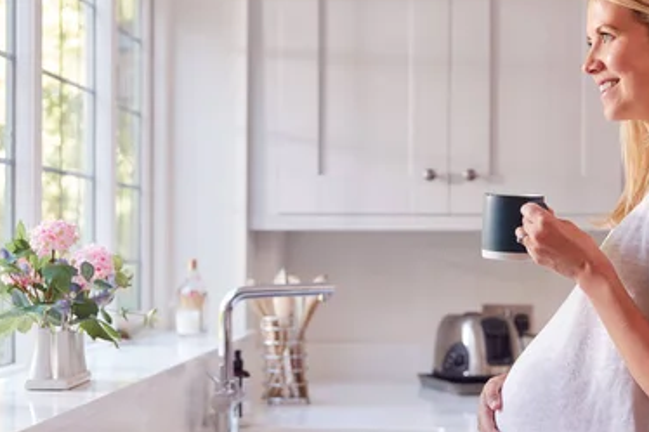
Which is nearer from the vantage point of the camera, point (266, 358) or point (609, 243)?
point (609, 243)

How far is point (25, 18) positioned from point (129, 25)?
2.62 feet

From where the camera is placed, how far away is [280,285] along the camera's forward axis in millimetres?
2667

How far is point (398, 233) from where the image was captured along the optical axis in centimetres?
380

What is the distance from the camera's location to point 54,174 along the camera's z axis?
2.73 meters

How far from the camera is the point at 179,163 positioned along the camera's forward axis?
3481 millimetres

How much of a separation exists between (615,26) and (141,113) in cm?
191

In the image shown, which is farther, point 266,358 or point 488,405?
point 266,358

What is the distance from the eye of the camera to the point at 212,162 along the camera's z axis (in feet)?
11.4

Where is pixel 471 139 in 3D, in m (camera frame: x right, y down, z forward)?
(0.40, -0.21, 3.37)

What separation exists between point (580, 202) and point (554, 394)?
1.73 meters

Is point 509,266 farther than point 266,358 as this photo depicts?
Yes

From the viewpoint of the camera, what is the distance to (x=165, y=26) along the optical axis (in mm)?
3448

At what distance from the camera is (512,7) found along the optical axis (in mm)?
3374

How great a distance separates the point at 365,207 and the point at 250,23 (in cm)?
60

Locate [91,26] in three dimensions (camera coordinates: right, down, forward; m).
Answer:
(-0.56, -0.46, 3.01)

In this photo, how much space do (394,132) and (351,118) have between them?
0.13 metres

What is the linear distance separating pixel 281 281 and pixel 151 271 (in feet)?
1.62

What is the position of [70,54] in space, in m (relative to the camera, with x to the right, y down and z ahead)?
(-0.58, -0.37, 2.85)

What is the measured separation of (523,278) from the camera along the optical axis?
376 centimetres

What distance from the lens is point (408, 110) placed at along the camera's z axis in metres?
3.39

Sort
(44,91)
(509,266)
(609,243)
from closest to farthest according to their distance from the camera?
(609,243) < (44,91) < (509,266)

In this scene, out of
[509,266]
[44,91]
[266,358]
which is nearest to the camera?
[44,91]
